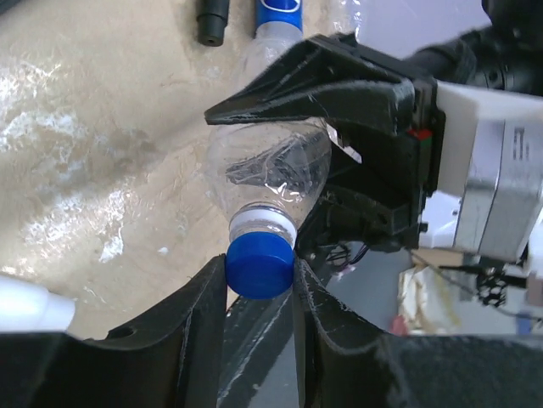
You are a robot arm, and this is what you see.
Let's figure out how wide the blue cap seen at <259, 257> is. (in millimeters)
27
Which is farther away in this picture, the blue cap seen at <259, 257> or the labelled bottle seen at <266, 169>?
labelled bottle
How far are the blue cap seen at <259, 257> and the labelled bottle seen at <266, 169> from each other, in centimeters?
5.4
